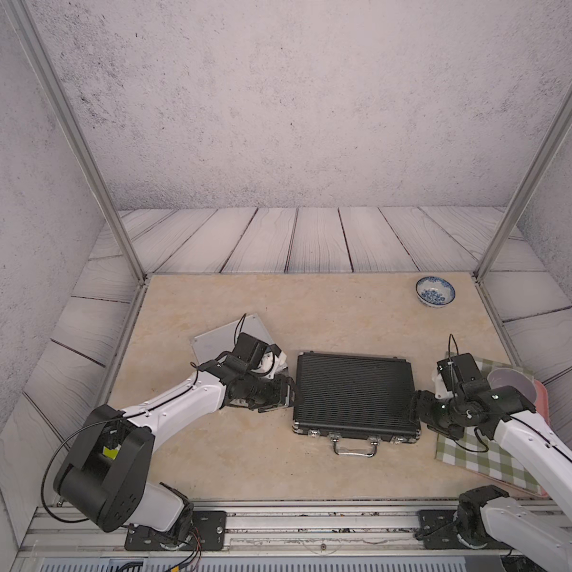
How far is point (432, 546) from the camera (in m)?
0.72
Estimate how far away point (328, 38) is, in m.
0.76
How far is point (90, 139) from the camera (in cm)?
91.6
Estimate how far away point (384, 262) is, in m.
1.24
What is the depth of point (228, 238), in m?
1.15
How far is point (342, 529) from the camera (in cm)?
75.8
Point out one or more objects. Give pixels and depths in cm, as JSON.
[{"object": "aluminium base rail", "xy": [207, 533], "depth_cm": 73.9}, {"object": "blue white porcelain bowl", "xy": [436, 292], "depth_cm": 115.7}]
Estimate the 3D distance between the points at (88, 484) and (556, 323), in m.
1.06
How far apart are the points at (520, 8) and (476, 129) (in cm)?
24.0
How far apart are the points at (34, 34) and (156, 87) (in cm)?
23.9
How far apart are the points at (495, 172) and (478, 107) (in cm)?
20.3
